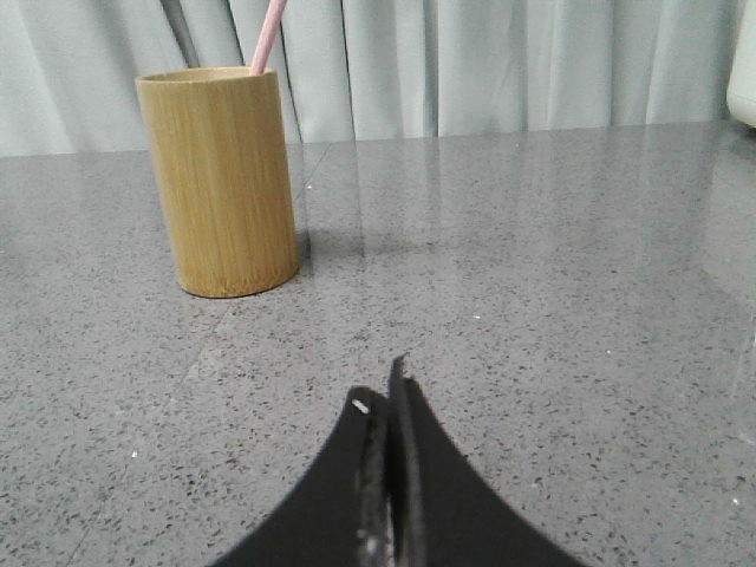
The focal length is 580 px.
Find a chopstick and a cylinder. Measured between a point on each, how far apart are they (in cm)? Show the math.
Chopstick: at (268, 36), depth ≈ 32.5 cm
Cylinder: at (221, 181), depth ≈ 33.4 cm
Difference in the image plane ≈ 8.4 cm
Depth difference = 33.4 - 32.5 = 0.9 cm
Straight-line distance = √(difference in the image plane² + depth difference²) = √(8.4² + 0.9²) = 8.4 cm
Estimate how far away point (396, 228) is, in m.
0.46
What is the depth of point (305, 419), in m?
0.25
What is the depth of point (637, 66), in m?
0.70
